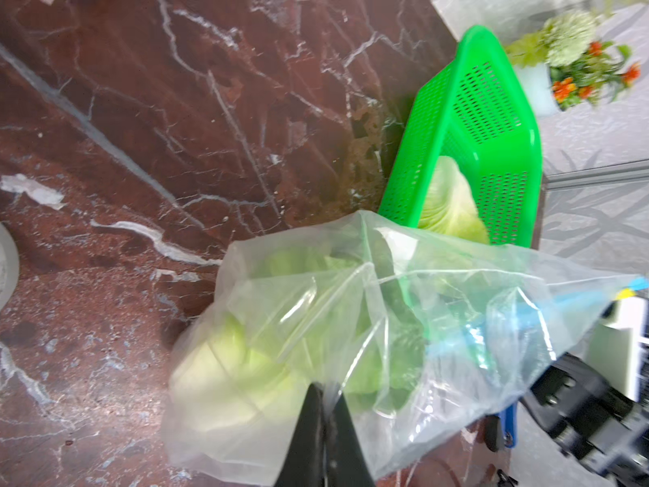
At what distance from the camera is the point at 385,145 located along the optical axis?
38.0 cm

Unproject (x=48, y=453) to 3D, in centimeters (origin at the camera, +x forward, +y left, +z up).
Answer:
(19.3, 19.3, -13.7)

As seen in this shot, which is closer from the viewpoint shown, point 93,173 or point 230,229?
point 93,173

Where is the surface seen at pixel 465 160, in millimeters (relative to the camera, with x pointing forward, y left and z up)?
(492, -257, 142)

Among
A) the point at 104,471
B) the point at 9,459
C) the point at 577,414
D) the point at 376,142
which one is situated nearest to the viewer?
the point at 9,459

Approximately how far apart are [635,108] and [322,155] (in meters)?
0.673

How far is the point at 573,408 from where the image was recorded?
0.238 metres

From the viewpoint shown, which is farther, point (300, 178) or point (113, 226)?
point (300, 178)

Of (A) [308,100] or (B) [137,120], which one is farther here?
(A) [308,100]

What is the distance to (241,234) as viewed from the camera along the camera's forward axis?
26.9 centimetres

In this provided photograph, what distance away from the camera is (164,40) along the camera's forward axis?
0.754ft

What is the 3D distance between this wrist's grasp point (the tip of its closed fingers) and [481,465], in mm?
651

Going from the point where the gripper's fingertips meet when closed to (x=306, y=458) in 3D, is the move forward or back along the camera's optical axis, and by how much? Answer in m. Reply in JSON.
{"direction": "back", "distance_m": 0.032}

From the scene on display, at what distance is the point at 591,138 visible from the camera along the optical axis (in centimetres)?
62.6

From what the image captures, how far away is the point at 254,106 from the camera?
0.275 m

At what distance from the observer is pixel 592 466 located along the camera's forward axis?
0.219m

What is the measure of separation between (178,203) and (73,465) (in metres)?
0.195

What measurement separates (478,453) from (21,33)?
0.802m

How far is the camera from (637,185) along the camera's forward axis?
2.118 feet

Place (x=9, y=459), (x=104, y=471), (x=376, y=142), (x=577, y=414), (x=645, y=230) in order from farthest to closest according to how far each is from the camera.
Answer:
(x=645, y=230) → (x=376, y=142) → (x=577, y=414) → (x=104, y=471) → (x=9, y=459)

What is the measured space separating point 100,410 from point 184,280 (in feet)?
0.345

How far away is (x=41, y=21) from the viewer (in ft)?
0.618

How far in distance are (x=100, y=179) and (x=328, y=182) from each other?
21.3 cm

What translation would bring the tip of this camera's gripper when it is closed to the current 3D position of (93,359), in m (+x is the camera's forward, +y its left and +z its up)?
(0.111, 0.174, -0.031)

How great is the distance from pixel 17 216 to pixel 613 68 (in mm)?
719

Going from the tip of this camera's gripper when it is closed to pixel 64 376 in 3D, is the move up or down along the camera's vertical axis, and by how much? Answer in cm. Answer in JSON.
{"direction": "down", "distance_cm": 3.9}

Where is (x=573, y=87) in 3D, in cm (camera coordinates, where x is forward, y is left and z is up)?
(42.6, -39.5, 23.3)
